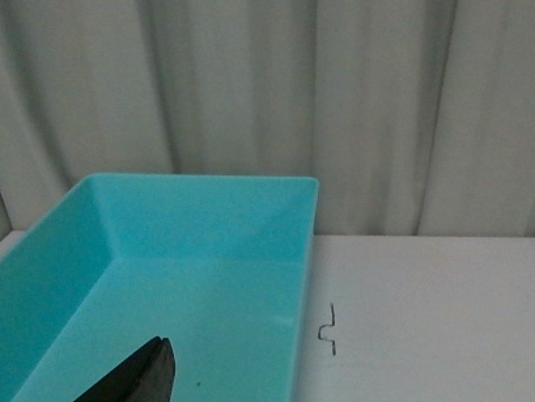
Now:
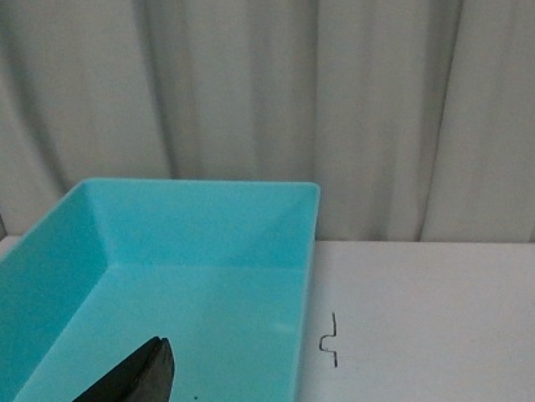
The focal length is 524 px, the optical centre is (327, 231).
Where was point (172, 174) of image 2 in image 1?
[174, 169]
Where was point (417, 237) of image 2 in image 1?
[414, 231]
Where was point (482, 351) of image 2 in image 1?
[476, 340]
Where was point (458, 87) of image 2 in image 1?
[453, 83]
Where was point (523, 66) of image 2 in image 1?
[517, 62]
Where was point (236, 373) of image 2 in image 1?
[237, 361]
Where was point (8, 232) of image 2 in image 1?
[13, 227]
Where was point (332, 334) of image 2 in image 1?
[331, 324]
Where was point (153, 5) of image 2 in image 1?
[156, 4]
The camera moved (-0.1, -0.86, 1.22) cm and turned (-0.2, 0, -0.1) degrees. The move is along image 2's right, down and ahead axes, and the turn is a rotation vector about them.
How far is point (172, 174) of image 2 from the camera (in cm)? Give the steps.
In image 1: (174, 169)
Lens distortion: small
Corrected for the turn = (174, 169) rotated by (0.2, 0, 0.1) degrees = (174, 167)
Shift in y = 167 − 174 = -7 px, too small to triangulate
Estimated depth ≈ 55.6 cm
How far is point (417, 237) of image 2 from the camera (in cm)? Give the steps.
In image 1: (414, 231)
Lens distortion: small
Corrected for the turn = (414, 231) rotated by (0.2, 0, 0.1) degrees = (414, 229)
Shift in y = 229 − 237 = -8 px, too small to triangulate
Estimated depth ≈ 61.5 cm
